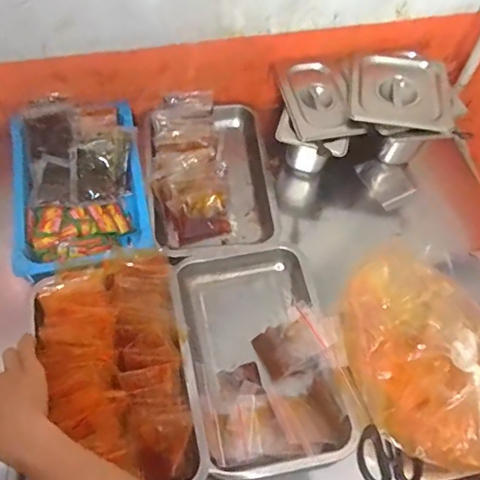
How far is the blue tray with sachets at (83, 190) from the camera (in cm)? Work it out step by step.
Endpoints: (49, 99), (49, 276)
Real size ~ 27.9 cm
Size in the image = 276 - 99 = 177 px
Focal length ~ 490 px
Depth = focal length * real size / size in the image = 490 * 27.9 / 177 = 77.2 cm
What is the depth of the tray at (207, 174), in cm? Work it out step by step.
Endpoints: (194, 92), (219, 247)
Real size ~ 26.0 cm
Size in the image = sqrt((219 - 194)**2 + (247 - 92)**2) = 157 px
Depth = focal length * real size / size in the image = 490 * 26.0 / 157 = 81.1 cm
